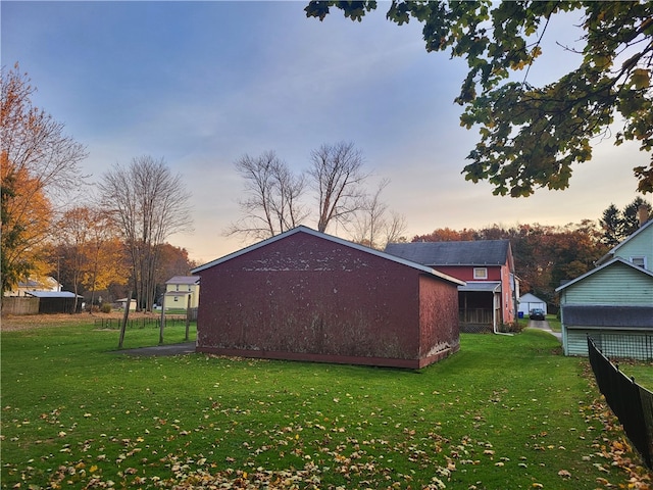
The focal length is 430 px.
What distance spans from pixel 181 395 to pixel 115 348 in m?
11.2

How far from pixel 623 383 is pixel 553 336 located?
27.4 meters

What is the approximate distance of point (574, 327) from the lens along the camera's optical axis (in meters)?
19.6

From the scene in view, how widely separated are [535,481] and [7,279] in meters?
24.7

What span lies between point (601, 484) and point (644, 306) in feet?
57.4

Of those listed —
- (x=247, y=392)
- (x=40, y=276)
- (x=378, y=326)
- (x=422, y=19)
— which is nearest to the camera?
(x=422, y=19)

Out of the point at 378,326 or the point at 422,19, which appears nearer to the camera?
the point at 422,19

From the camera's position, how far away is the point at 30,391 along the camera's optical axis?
34.7ft

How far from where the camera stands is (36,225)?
28.5 meters

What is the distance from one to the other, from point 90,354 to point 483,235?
238ft

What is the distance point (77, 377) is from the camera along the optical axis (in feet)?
40.8

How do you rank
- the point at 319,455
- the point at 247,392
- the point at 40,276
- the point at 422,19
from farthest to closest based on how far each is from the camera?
the point at 40,276
the point at 247,392
the point at 319,455
the point at 422,19

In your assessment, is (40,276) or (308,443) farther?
(40,276)

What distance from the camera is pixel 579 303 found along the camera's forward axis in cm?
2055

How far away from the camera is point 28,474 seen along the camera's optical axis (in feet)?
18.1

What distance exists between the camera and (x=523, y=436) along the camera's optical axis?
758cm

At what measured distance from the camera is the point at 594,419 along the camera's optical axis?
8.65 metres

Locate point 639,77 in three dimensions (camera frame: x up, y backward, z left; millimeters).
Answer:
(1962, -5066, -3655)

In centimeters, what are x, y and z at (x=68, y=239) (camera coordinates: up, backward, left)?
(56, -4288, 2548)

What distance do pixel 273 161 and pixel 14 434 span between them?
143ft

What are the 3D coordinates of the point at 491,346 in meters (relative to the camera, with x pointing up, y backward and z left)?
(-5.57, -23.80, -9.05)

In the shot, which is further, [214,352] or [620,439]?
[214,352]

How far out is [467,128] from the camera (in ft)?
18.1
